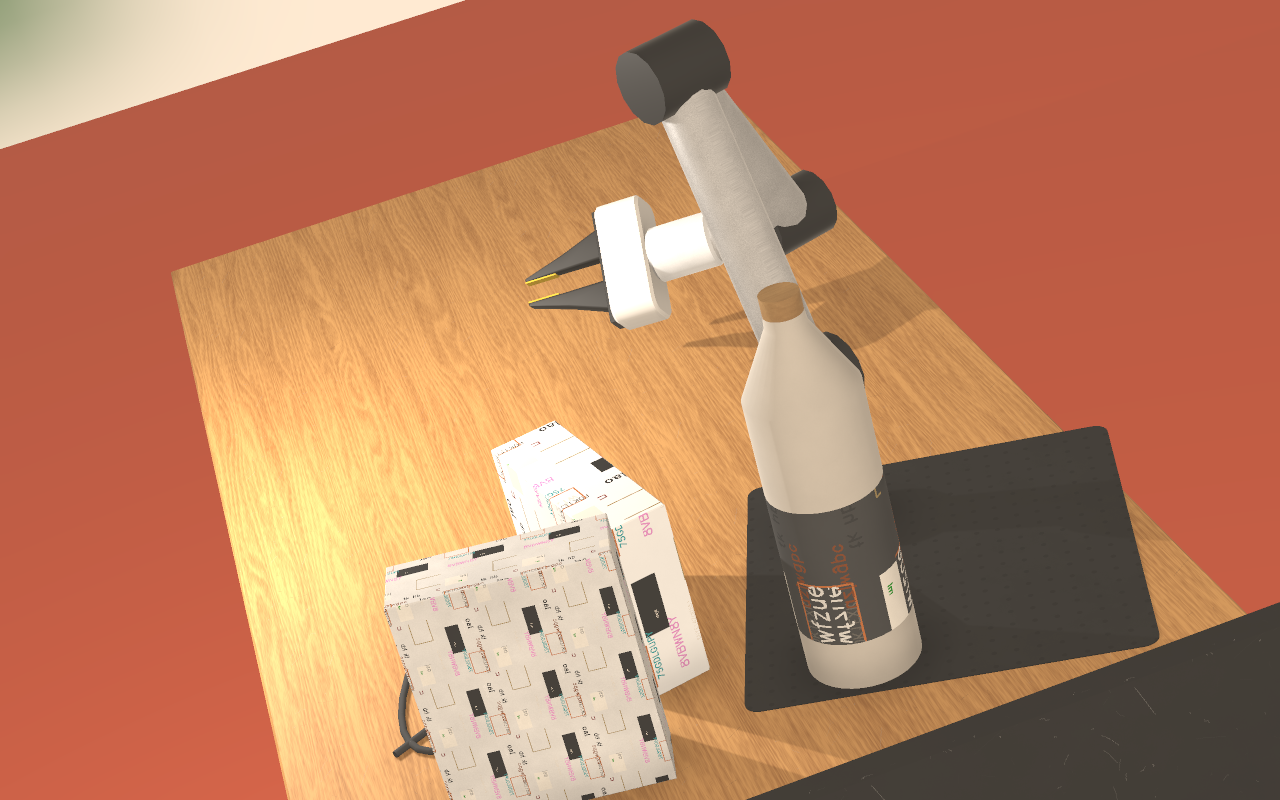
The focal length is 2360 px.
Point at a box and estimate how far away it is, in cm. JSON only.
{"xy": [531, 667], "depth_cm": 165.6}
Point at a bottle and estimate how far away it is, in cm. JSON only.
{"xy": [828, 500], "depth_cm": 167.4}
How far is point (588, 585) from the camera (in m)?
1.629
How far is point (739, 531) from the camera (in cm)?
198.7
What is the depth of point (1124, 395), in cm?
362.3
